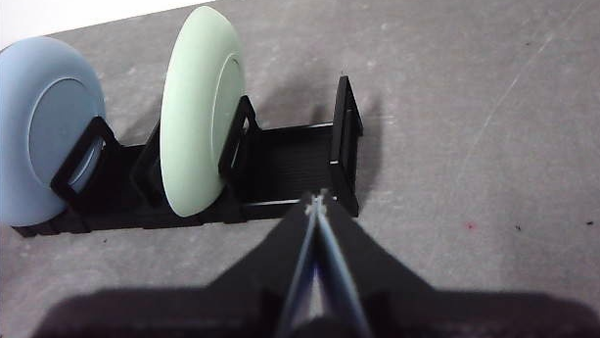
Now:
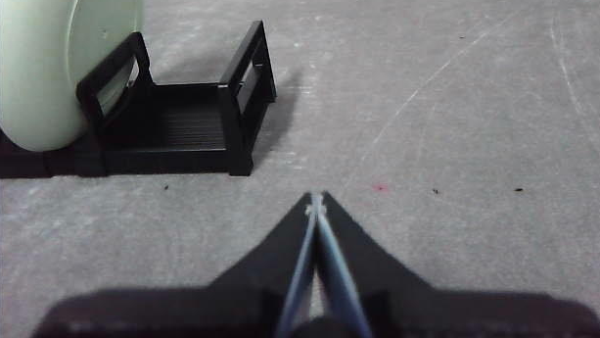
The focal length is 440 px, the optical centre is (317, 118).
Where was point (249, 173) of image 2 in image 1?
[357, 215]
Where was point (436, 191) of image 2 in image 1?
[518, 228]
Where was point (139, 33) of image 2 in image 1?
[246, 96]
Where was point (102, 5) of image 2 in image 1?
[225, 96]
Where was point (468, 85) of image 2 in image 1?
[538, 106]
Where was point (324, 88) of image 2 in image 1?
[404, 117]
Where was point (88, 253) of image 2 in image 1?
hidden
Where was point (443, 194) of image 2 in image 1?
[525, 230]
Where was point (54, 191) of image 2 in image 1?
[209, 238]
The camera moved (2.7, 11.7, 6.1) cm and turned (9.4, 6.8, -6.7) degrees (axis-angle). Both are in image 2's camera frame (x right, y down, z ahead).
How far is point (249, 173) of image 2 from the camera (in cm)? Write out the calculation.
Match in image 1: (357, 215)
Lens distortion: small
Corrected for the turn = (357, 215) rotated by (-9.4, -6.8, 6.7) degrees = (289, 295)
Parallax in y = 295 - 173 = 122 px
Pixels from centre = 295 - 118 = 177 px
Depth = (focal length × move down - pixels from centre × move ahead) / parallax = (440 × 11.7 - 177 × 6.1) / 122 = (5148 - 1079.7) / 122 = 4068.3 / 122 = 33.3 cm
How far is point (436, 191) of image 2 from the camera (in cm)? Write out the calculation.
Match in image 1: (518, 228)
Lens distortion: small
Corrected for the turn = (518, 228) rotated by (-9.4, -6.8, 6.7) degrees = (449, 322)
Parallax in y = 322 - 191 = 131 px
Pixels from centre = 322 - 118 = 204 px
Depth = (focal length × move down - pixels from centre × move ahead) / parallax = (440 × 11.7 - 204 × 6.1) / 131 = (5148 - 1244.4) / 131 = 3903.6 / 131 = 29.8 cm
